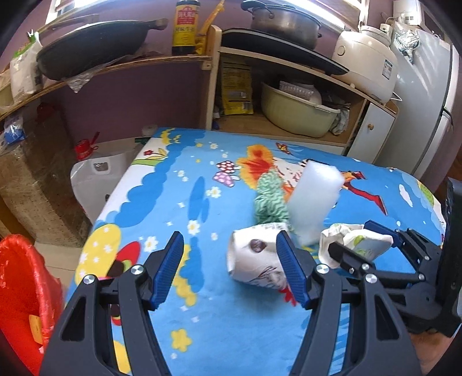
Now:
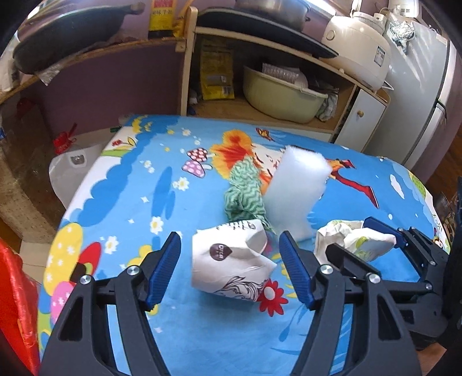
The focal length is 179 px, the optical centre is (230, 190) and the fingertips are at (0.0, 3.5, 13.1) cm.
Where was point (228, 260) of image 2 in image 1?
[263, 252]
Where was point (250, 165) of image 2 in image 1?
[274, 176]
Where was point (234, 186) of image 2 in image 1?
[262, 195]
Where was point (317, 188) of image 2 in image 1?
[332, 197]
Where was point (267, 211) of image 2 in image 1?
[290, 216]
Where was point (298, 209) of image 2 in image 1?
[316, 215]
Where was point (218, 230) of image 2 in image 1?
[254, 229]
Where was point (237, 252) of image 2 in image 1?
[270, 246]
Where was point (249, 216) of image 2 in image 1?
[276, 220]
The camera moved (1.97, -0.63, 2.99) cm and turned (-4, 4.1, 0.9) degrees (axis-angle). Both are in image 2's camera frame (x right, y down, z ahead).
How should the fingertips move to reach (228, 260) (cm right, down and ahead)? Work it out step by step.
Match in image 1: (263, 252)
Lens distortion: small
Without the rotation = (263, 252) rotated by (4, -4.1, -0.9) degrees = (250, 237)
Parallax in y = 237 - 260 = -23 px
Pixels from centre = 237 - 190 = 47 px
Depth = (focal length × move down - pixels from centre × move ahead) / parallax = (179 × (-0.63) - 47 × 2.99) / (-23) = (-112.77 - 140.53) / (-23) = -253.3 / (-23) = 11.0 cm
Right of the camera ≈ -0.1 cm
Down from the camera ≈ 4.6 cm
Offset = (right, down, depth) - fingertips = (-0.1, 4.6, 11.0) - (0.0, 3.5, 13.1) = (-0.1, 1.1, -2.1) cm
Between the fingers? yes
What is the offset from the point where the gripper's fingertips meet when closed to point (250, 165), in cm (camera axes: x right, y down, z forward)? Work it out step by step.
Match in image 1: (274, 176)
Lens distortion: too large to triangulate
Estimated depth ≈ 21.3 cm
Right of the camera = (x - centre x) × depth / focal length = (250 - 230) × 21.3 / 179 = 2.4 cm
Down from the camera = (y - centre y) × depth / focal length = (165 - 190) × 21.3 / 179 = -3.0 cm
Offset = (right, down, depth) - fingertips = (2.4, -3.0, 21.3) - (0.0, 3.5, 13.1) = (2.4, -6.5, 8.2) cm
Between the fingers? no
